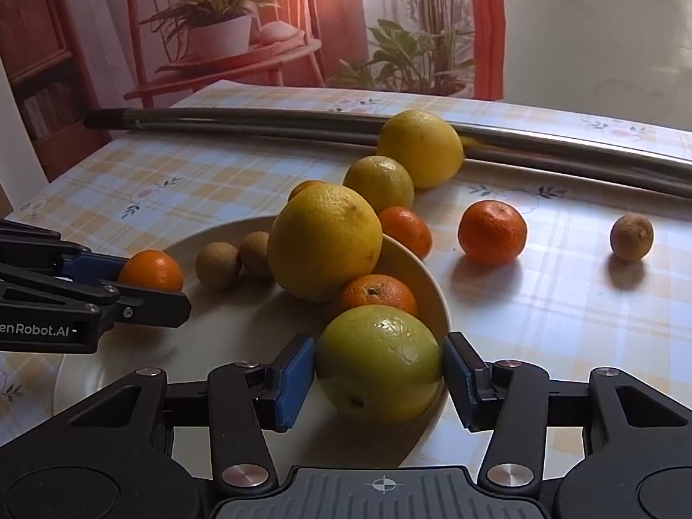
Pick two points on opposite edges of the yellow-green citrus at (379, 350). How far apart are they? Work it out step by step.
Actual size ≈ 3.8 cm
Edges: (379, 304), (379, 425)
Size in the image = 425 - 304 = 121 px
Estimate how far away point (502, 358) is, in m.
0.201
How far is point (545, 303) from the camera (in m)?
0.224
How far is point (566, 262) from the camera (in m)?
0.247
